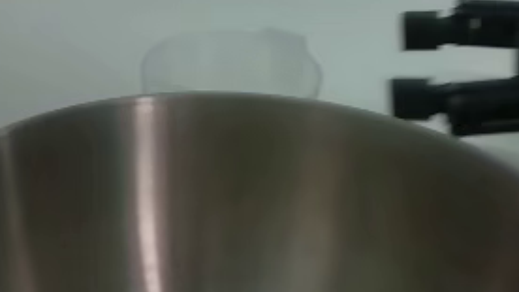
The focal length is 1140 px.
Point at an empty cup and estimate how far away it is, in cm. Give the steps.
Pixel: (232, 66)
Opposite edges: (143, 59), (316, 63)
Span in pixels = √((316 - 143)² + (63 - 59)²) = 173 px
Real span ≈ 9.5 cm
Distance = focal length × real span / span in pixels = 1140 × 9.5 / 173 = 62.6 cm
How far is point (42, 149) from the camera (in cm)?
37.5
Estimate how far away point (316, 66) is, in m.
0.613
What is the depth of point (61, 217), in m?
0.381
